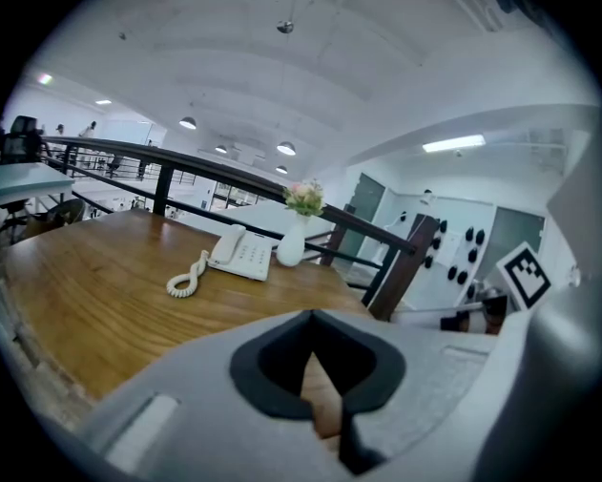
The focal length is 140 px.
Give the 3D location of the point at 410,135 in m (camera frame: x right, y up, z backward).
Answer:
(1.243, 1.212, -1.169)

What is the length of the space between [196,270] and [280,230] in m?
1.982

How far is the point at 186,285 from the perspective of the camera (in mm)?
260

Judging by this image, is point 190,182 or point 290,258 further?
point 190,182

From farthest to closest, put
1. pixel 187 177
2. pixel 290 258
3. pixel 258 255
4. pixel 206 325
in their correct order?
pixel 187 177 > pixel 290 258 > pixel 258 255 > pixel 206 325

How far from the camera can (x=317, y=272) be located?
0.610 m

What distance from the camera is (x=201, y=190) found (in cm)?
512.1

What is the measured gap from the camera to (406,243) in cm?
90.0

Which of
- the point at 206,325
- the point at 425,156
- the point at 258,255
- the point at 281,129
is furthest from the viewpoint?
the point at 281,129

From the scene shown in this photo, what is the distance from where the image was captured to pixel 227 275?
35.7 centimetres

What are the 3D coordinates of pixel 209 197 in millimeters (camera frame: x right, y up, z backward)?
(-3807, 1820, -5292)

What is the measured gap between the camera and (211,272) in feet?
1.119

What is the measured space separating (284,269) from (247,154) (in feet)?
19.175

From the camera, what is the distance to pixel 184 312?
20.3 centimetres

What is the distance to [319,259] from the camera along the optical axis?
255.5 cm

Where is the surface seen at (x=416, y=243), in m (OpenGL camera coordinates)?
(0.908, -0.023, -0.952)

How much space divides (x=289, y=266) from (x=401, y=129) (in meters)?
1.999

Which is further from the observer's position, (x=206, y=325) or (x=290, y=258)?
(x=290, y=258)

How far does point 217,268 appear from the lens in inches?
14.02

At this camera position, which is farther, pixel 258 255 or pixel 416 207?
pixel 416 207

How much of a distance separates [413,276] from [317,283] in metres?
1.025

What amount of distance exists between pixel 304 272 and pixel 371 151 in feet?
7.647

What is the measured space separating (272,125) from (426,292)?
582.5 centimetres
